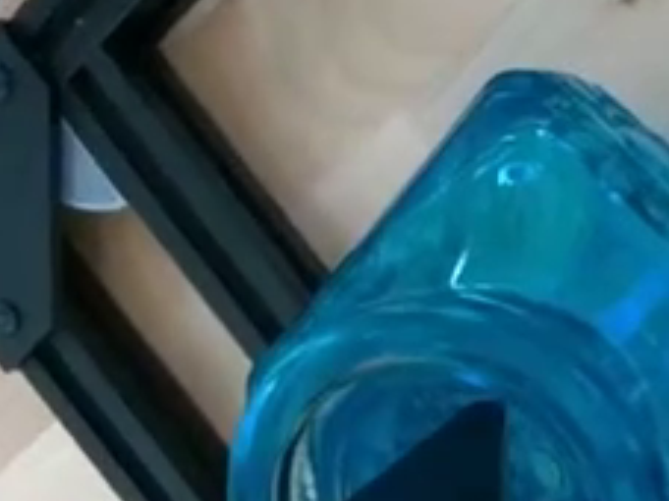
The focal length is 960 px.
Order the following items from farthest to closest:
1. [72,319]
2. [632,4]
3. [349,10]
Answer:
[72,319]
[349,10]
[632,4]

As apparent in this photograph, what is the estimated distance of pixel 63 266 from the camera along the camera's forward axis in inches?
10.23

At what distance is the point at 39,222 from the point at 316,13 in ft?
0.266

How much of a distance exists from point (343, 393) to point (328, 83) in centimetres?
12.4

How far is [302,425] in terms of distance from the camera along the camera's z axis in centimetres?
12.4

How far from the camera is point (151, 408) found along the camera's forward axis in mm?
253

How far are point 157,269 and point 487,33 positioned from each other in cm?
10.5

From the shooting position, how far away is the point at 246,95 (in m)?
0.241

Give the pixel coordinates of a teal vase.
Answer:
[546, 425]

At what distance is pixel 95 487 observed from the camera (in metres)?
0.283

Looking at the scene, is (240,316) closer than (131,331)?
Yes

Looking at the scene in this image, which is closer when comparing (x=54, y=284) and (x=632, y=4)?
(x=632, y=4)

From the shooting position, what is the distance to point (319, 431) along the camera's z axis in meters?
0.123

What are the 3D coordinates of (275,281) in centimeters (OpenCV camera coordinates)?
(-1.2, 0.7, 22.6)

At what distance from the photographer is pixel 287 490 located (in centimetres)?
12.6

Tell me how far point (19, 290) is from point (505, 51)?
129mm

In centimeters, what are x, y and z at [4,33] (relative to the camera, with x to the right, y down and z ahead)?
(-7.2, -4.9, 23.8)

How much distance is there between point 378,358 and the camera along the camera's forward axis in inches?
4.66
